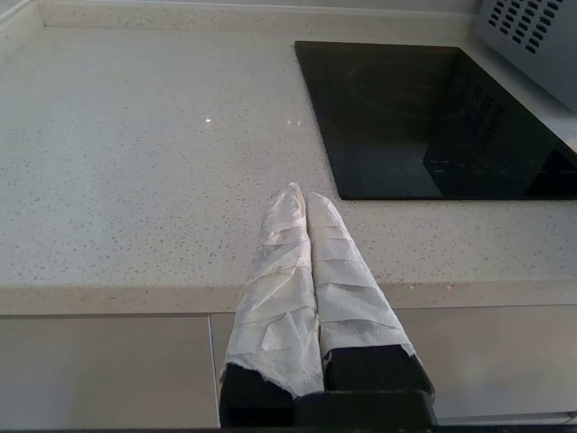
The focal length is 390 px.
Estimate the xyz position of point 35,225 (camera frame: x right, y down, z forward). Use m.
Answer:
(-0.234, 0.009, 0.347)

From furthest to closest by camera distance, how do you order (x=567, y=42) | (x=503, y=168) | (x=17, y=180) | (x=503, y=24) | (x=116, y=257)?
1. (x=503, y=24)
2. (x=567, y=42)
3. (x=503, y=168)
4. (x=17, y=180)
5. (x=116, y=257)

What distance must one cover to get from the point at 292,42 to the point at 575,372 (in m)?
0.66

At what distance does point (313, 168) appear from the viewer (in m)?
0.45

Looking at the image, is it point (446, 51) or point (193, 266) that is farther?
point (446, 51)

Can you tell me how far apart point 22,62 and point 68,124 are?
22.5cm

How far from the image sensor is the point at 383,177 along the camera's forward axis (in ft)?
1.43

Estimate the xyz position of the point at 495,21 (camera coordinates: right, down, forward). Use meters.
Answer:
(0.371, -0.350, 0.726)

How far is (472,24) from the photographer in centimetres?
79.2

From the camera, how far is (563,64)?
0.58 metres

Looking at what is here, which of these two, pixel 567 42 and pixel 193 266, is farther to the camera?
pixel 567 42

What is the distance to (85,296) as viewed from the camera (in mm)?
310

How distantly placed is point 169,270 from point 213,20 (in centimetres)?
59.2

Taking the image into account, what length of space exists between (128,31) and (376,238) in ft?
2.06

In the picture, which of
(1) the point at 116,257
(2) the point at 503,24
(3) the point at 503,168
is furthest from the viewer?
(2) the point at 503,24

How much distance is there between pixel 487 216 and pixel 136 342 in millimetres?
366

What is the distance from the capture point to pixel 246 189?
408 millimetres

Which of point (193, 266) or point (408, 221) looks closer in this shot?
point (193, 266)

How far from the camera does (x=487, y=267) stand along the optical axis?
0.36 metres

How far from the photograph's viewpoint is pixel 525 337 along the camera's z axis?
0.41m

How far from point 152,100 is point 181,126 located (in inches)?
3.26

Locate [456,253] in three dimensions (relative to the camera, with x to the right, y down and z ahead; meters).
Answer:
(0.154, 0.034, 0.368)

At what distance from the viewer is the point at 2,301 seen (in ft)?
0.99
